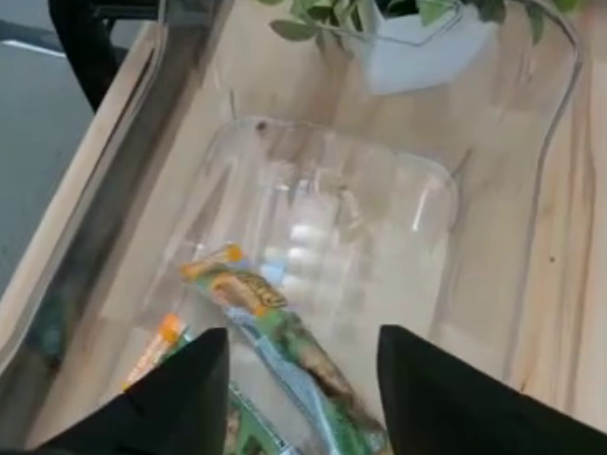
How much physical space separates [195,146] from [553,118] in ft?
0.698

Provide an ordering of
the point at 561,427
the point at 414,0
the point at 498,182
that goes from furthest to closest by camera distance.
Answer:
1. the point at 498,182
2. the point at 414,0
3. the point at 561,427

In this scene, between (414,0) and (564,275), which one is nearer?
(414,0)

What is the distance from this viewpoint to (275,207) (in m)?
0.299

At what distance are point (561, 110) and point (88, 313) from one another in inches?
11.62

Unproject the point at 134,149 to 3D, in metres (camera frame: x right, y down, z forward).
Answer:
(-0.097, -0.044, 0.303)

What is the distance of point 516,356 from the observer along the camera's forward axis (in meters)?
0.269

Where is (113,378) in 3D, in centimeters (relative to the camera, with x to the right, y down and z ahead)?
(-9.4, 7.4, 25.3)

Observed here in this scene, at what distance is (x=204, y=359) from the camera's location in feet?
0.281

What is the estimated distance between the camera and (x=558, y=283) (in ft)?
0.942

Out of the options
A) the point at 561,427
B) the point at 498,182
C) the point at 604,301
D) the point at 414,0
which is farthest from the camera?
the point at 498,182

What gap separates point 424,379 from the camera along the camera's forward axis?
0.082 meters

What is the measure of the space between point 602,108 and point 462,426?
325mm

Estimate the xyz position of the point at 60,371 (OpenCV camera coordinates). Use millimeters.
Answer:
(-121, 71, 253)

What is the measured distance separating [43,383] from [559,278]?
0.268 metres

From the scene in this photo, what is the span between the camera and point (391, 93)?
33.6 cm

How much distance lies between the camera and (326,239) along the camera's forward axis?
0.292 metres

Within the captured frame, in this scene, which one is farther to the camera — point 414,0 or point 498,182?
point 498,182

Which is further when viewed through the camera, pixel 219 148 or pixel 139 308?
pixel 219 148

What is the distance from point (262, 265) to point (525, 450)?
0.228 meters

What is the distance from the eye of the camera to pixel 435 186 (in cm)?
31.0

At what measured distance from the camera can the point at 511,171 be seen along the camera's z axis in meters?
0.317

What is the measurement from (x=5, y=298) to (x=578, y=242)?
0.303 meters
